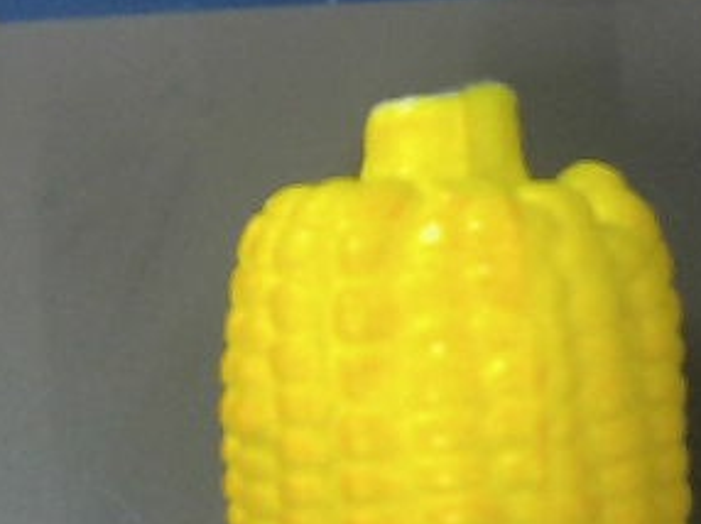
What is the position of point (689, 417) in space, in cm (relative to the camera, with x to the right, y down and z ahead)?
(4.5, 2.1, 14.9)

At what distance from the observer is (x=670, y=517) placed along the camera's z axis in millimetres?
111

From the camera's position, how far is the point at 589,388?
10.7 cm

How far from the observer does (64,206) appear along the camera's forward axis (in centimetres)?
15.3

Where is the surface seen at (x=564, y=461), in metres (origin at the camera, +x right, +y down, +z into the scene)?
(0.020, 0.019, 0.107)

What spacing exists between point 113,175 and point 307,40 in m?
0.03

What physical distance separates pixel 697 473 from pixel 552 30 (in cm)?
6.1

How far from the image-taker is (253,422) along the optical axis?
116mm

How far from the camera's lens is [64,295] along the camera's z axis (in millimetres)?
153

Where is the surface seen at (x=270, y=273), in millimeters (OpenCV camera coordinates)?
(-8, 1, 116)

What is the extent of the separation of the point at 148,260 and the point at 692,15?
0.254 feet

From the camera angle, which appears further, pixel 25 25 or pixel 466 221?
pixel 25 25

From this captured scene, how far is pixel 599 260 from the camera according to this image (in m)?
0.11

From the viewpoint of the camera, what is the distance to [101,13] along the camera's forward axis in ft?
0.50

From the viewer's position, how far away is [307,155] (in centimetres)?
15.2

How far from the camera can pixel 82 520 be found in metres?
0.15

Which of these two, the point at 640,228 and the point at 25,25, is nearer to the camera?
the point at 640,228

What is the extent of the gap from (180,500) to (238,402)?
0.04m

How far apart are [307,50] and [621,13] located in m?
0.04
